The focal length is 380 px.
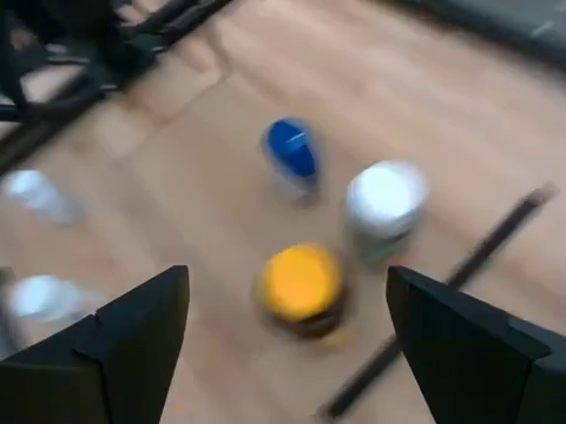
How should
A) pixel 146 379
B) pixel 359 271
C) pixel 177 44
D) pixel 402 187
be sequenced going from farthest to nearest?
pixel 177 44 → pixel 359 271 → pixel 402 187 → pixel 146 379

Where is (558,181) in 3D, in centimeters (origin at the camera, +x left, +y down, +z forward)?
(-30.5, -3.3, 44.7)

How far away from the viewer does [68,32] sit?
552mm

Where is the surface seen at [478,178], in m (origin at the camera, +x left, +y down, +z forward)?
(-0.227, -0.039, 0.464)

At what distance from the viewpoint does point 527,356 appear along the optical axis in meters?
0.063

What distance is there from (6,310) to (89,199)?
0.181 m

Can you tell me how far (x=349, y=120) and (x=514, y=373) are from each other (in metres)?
0.492

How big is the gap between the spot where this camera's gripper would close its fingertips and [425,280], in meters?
0.034

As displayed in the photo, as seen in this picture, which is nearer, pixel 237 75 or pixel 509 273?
pixel 509 273

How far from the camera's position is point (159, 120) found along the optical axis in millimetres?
589

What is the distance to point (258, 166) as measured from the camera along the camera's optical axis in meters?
0.466

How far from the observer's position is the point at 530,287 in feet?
1.316

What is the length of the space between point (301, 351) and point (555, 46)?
0.494 meters

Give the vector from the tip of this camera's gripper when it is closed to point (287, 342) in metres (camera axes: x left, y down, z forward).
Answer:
(0.000, 0.107, 0.265)

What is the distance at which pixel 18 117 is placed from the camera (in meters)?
0.552

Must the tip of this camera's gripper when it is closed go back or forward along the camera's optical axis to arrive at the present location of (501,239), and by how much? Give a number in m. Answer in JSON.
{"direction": "forward", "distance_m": 0.138}

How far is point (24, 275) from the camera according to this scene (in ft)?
1.647

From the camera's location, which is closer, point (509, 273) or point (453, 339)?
point (453, 339)

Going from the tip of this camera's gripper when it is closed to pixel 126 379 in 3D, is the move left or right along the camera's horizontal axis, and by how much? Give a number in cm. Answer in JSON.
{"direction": "left", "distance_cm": 3.0}

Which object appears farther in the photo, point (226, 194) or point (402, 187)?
point (226, 194)

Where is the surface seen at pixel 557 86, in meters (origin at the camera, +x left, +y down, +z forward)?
(-0.341, -0.157, 0.503)

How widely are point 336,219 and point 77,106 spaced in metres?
0.478

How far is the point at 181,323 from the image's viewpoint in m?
0.096

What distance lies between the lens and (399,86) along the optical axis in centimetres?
54.3

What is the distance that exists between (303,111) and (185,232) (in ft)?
0.803

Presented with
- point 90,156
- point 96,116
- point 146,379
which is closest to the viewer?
point 146,379
